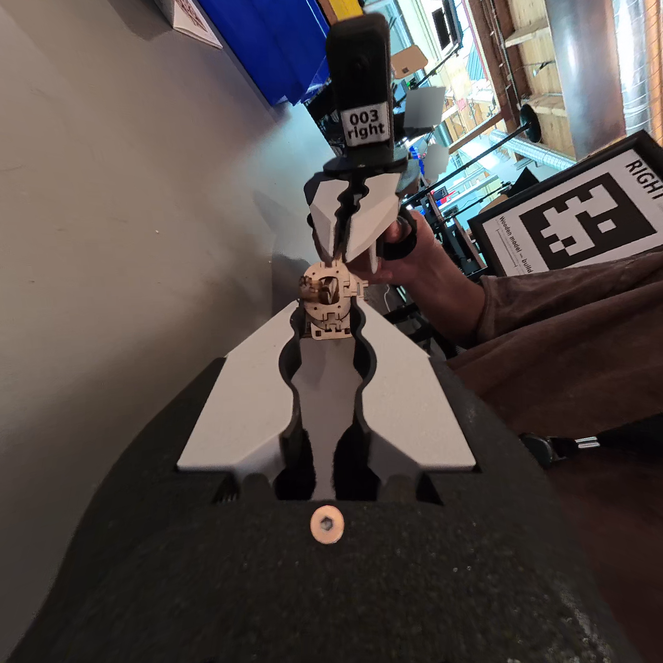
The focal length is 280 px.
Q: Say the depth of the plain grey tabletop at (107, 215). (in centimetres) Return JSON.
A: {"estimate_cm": 13}
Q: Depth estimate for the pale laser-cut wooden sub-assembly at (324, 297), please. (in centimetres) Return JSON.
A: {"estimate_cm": 13}
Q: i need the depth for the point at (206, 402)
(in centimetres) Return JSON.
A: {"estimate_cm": 8}
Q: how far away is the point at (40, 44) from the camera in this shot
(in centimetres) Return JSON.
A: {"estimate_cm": 14}
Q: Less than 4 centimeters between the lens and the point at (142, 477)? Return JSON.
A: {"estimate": false}
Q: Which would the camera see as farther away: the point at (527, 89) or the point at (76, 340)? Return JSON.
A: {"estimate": "point at (527, 89)"}
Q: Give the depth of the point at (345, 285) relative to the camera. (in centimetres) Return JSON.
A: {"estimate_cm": 14}
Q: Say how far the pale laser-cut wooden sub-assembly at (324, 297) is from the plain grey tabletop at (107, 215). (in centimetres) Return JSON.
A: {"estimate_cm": 11}
